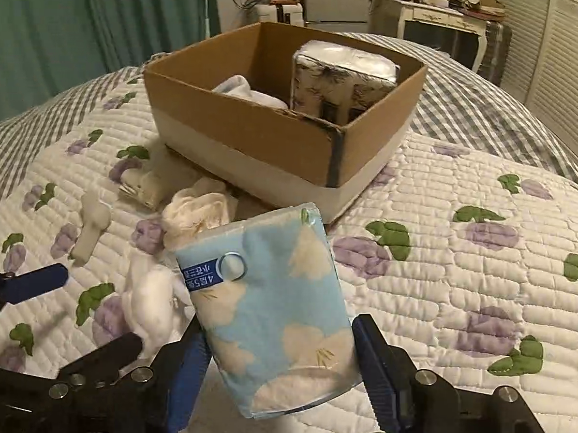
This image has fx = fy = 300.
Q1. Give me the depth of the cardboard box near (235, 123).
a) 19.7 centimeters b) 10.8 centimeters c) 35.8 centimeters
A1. a) 19.7 centimeters

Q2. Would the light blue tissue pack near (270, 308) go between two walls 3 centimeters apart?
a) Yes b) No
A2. b) No

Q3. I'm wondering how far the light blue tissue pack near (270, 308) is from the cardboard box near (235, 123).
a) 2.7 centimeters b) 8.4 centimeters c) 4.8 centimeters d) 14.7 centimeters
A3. d) 14.7 centimeters

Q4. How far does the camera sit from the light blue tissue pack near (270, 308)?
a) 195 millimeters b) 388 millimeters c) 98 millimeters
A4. c) 98 millimeters

